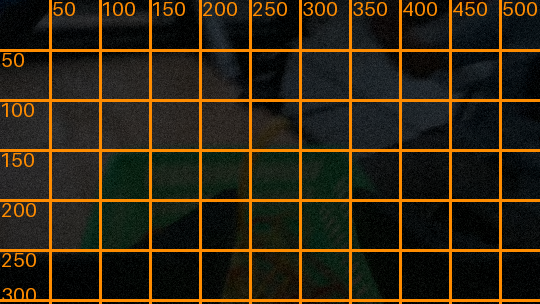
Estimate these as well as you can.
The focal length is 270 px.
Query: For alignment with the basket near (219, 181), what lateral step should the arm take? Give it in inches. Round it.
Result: left 2
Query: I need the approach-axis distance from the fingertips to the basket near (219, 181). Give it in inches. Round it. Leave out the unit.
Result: 3
